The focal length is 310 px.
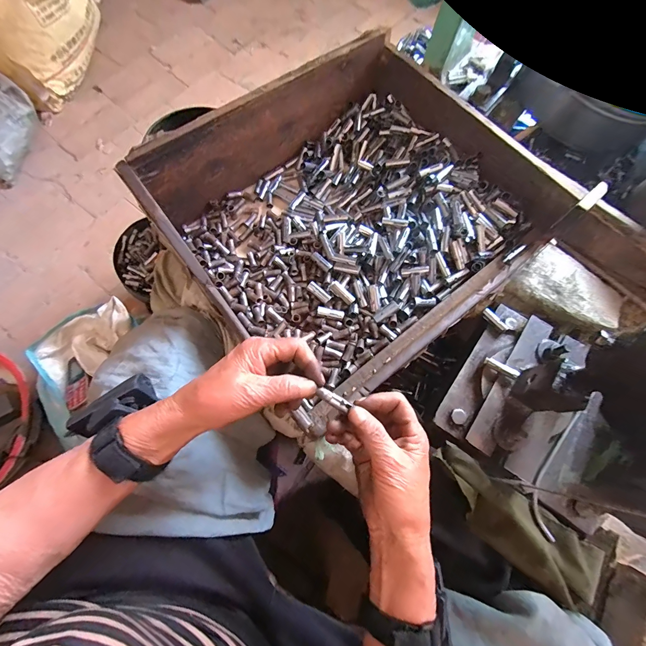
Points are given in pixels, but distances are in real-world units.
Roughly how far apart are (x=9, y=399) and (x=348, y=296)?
84.7cm

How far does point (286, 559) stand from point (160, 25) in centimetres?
210.9

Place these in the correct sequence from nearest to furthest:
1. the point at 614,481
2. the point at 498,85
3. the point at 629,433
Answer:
the point at 629,433
the point at 614,481
the point at 498,85

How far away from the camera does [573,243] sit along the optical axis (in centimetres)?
52.6

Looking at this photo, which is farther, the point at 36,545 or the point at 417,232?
the point at 417,232

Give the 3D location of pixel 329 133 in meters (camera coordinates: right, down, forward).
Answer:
(0.011, -0.324, 0.536)

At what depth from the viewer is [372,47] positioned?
1.569 ft

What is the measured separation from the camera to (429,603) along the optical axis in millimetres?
254

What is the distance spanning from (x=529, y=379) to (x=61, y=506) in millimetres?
477

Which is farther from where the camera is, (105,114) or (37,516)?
(105,114)

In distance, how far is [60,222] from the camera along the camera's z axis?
0.962 meters

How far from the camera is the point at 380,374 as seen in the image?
1.213 feet

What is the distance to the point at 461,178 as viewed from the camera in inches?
17.66

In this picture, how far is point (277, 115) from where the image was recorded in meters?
0.458

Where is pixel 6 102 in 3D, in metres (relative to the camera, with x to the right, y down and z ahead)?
(-1.074, -0.749, 1.065)

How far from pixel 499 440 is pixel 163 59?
5.789ft

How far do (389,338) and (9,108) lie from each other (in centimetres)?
153.7

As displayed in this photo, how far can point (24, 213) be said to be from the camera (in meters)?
0.956

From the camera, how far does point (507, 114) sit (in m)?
0.598

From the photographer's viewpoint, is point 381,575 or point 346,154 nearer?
point 381,575

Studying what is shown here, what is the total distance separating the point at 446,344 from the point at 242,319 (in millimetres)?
372

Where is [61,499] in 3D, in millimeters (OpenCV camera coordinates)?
(-206, 138, 247)

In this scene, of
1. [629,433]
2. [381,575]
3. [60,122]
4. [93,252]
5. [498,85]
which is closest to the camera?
[629,433]
